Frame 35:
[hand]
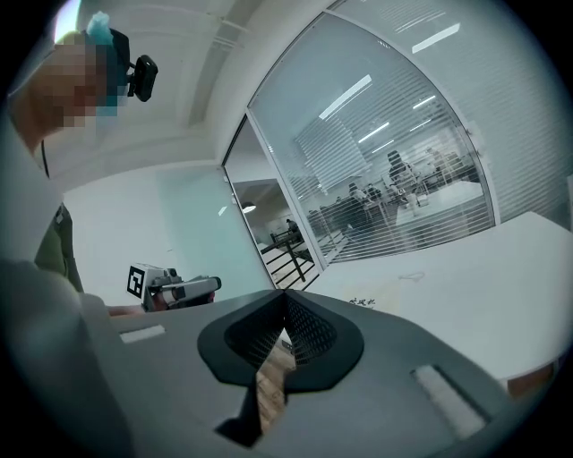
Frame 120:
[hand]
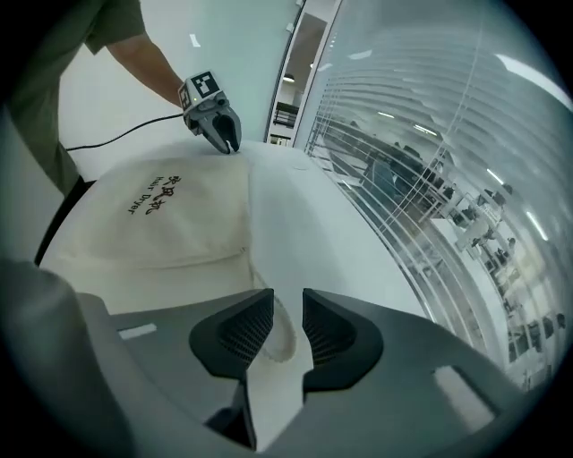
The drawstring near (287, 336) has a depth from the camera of 0.10 m.
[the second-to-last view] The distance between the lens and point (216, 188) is 1.59 m.
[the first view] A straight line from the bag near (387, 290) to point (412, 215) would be 0.38 m long.
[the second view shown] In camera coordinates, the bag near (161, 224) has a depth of 0.14 m.
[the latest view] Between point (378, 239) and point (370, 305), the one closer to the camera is point (370, 305).
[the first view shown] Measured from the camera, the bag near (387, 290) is 0.40 m away.
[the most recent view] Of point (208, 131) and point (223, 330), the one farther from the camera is point (208, 131).
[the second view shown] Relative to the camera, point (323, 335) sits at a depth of 0.08 m.
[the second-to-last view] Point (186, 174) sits 1.41 m from the camera.
